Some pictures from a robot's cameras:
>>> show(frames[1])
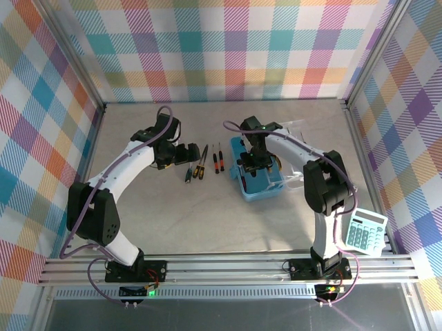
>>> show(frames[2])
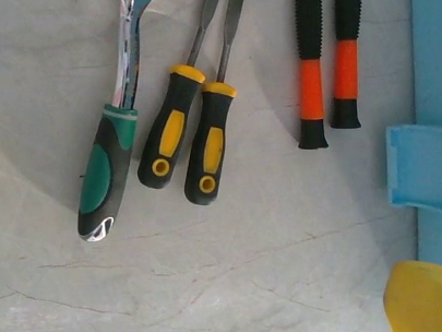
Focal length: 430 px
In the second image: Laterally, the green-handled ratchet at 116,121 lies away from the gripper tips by 2.3 cm left.
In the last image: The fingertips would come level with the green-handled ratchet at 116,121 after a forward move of 10.5 cm.
